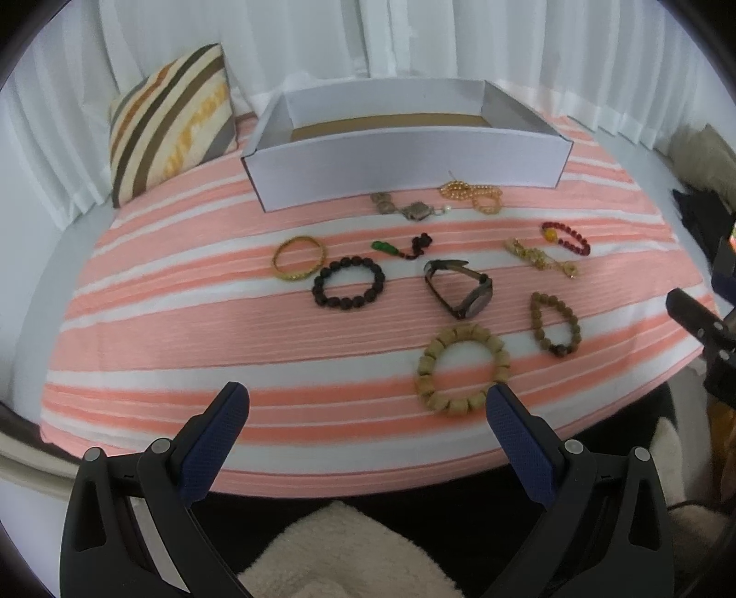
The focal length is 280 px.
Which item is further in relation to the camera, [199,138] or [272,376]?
[199,138]

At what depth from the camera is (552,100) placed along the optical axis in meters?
0.525

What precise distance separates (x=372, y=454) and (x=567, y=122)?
0.966m

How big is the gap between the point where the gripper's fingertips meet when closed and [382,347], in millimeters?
132

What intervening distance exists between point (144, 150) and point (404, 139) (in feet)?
1.982

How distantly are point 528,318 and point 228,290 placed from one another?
34.1 cm

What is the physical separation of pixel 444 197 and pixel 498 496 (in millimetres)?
364

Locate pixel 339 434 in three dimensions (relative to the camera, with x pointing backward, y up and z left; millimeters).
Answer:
(-222, -110, 23)

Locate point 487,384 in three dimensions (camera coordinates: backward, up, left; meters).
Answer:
(-0.233, -0.072, -0.110)

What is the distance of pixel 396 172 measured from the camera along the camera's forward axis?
1.161ft

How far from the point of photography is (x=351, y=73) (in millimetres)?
491

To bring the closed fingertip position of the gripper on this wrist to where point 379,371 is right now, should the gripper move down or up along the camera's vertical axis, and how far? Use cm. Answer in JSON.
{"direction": "down", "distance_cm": 2.5}

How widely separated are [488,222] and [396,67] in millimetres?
504

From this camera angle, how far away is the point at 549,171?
35.1 centimetres

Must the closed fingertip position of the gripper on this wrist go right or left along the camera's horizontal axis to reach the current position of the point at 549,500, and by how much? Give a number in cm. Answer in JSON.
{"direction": "right", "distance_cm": 5.1}

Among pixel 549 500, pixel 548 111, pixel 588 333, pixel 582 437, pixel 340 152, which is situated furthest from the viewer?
pixel 548 111

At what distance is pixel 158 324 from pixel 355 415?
0.913ft

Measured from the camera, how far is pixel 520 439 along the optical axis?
7.6 centimetres

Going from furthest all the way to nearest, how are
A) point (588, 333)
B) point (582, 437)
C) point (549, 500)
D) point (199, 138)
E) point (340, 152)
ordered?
point (199, 138)
point (340, 152)
point (588, 333)
point (582, 437)
point (549, 500)

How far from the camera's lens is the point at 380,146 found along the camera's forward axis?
316mm

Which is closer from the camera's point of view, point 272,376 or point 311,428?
point 311,428

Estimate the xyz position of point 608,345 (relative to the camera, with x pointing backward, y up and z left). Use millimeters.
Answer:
(-233, -47, -275)

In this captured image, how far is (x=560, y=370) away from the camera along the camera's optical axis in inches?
9.02

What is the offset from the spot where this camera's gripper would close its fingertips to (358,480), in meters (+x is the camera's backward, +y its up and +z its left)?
(-0.070, -0.108, 0.006)

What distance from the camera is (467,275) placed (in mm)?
270

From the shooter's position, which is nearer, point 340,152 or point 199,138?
point 340,152

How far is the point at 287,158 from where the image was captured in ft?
1.029
